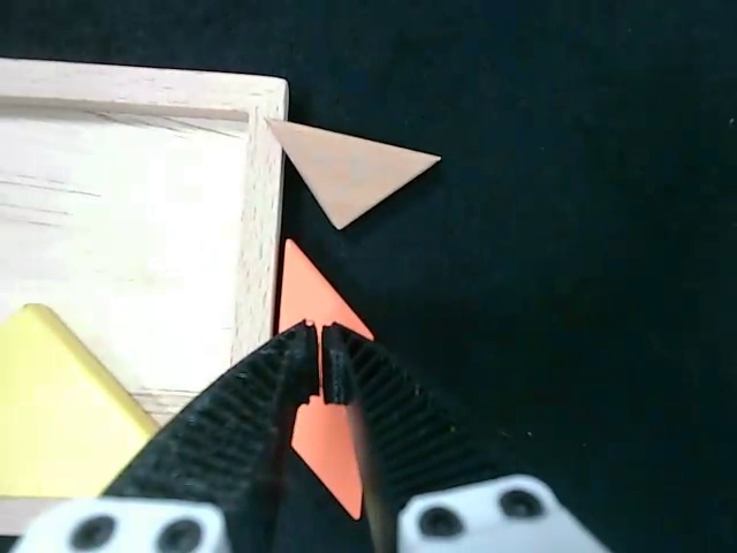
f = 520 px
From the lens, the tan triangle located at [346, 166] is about 14.8 centimeters away.
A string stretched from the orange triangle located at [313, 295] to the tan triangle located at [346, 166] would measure 3.8 centimeters.
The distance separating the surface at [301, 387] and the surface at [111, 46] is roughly 11.2 centimeters.
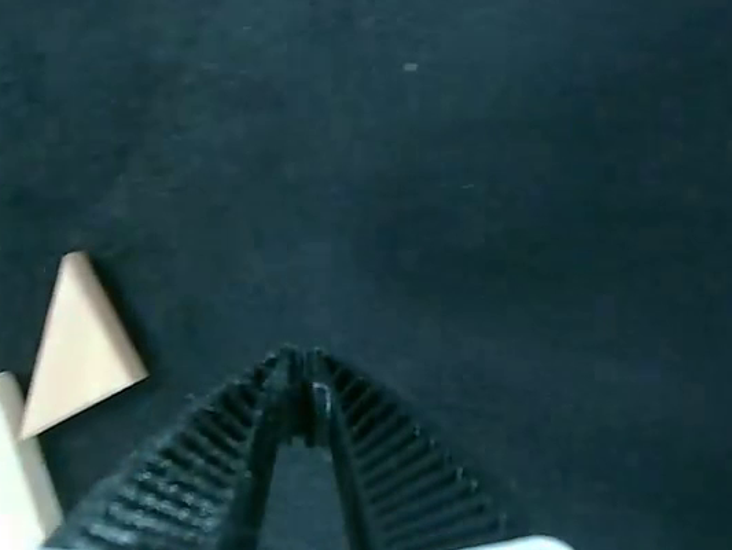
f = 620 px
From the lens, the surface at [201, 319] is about 15.5 centimeters away.
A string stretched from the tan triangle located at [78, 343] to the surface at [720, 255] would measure 15.6 centimeters.
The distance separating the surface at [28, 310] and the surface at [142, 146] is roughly 5.1 centimeters.
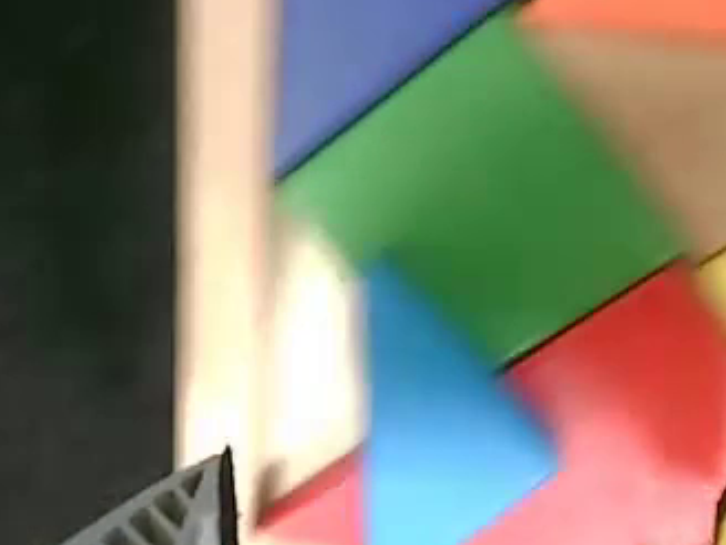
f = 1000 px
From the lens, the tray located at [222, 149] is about 14.7 centimeters away.
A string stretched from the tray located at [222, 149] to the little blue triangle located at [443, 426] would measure 5.1 centimeters.
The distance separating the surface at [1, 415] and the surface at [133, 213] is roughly 4.5 centimeters.
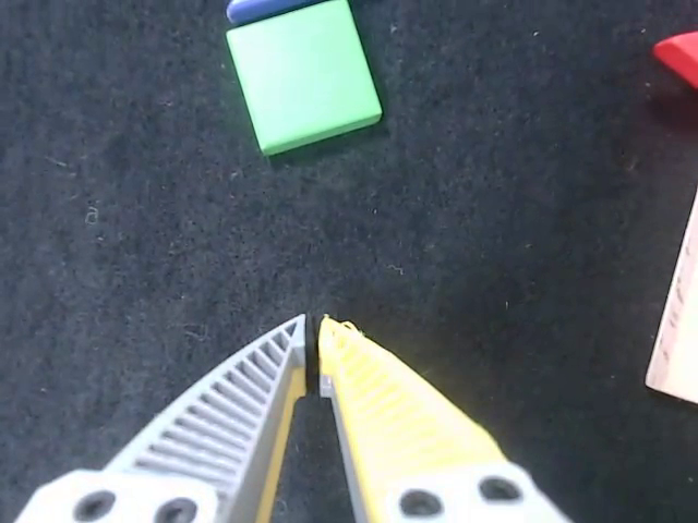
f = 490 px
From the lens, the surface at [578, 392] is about 15.1 centimeters away.
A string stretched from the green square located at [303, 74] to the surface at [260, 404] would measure 9.8 centimeters.
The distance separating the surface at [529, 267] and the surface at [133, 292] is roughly 12.6 centimeters.
